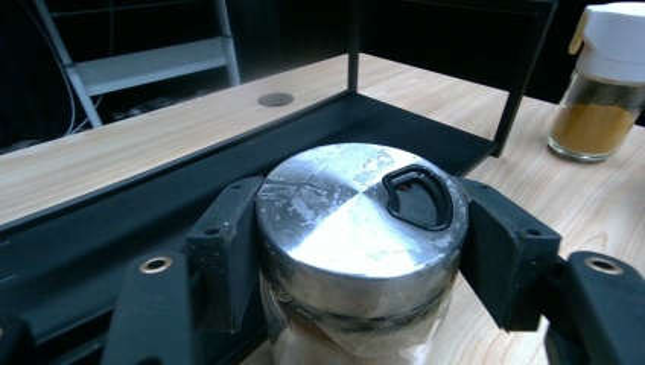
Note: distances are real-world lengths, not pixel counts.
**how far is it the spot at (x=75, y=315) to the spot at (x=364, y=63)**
46.1 centimetres.

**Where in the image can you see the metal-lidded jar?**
(x=358, y=227)

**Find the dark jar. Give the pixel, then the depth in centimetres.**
No dark jar visible.

